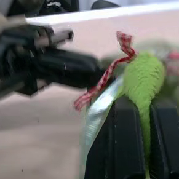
Give me the depth of the green plush keychain near (144, 77). Use a full sentence.
=> The distance from the camera to the green plush keychain near (144, 77) is 3.6 in.
Tell me how far into the scene point (168, 141) sits, measured from the camera. Use a full sentence.
=> The distance from the camera to point (168, 141) is 2.6 in.
Please compute the straight-line distance between point (168, 141) and the green plush keychain near (144, 77). Use a full sentence.
=> The 3D distance between point (168, 141) and the green plush keychain near (144, 77) comes to 1.3 in.
Need depth of point (51, 44) from the camera. Use a full sentence.
=> From the look of it, point (51, 44) is 9.2 in from the camera.
If you measured from the camera, would point (125, 102) or point (50, 167) be closer? Use a full sentence.
=> Of point (50, 167) and point (125, 102), the one nearer the lens is point (125, 102).
How far away does point (172, 142) sit from the point where this was shot? Use a full sentence.
=> Point (172, 142) is at a depth of 2.6 in.
What depth does the camera see point (93, 111) at? Use a full sentence.
=> Relative to the camera, point (93, 111) sits at a depth of 4.7 in.
How far does the camera sit from point (138, 143)? Use a full sentence.
=> The distance from the camera to point (138, 143) is 2.6 in.
